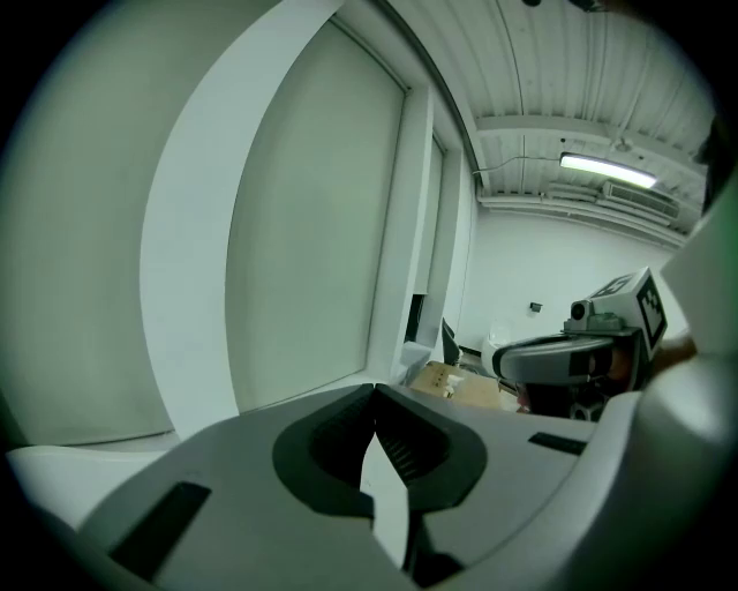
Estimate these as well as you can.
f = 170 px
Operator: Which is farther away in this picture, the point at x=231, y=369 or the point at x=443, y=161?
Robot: point at x=443, y=161
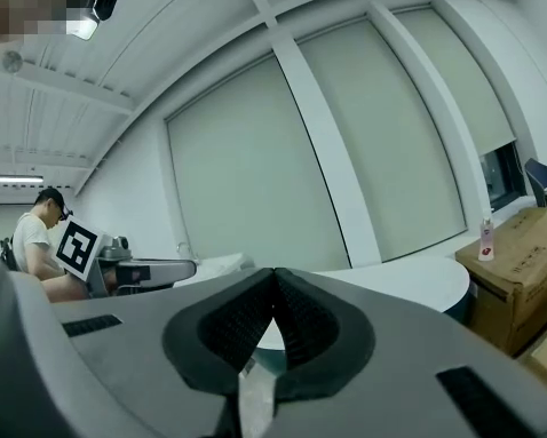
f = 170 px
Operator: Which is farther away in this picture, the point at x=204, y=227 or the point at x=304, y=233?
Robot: point at x=204, y=227
